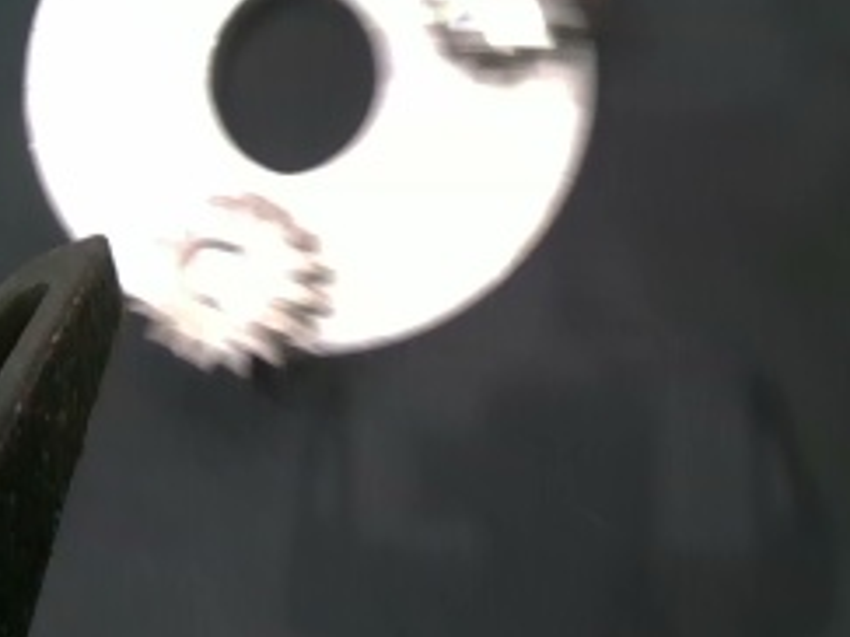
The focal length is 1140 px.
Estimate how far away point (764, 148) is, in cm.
28.9
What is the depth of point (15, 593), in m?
0.099
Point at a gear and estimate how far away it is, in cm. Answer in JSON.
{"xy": [236, 320], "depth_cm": 27.5}
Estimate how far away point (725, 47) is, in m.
0.291
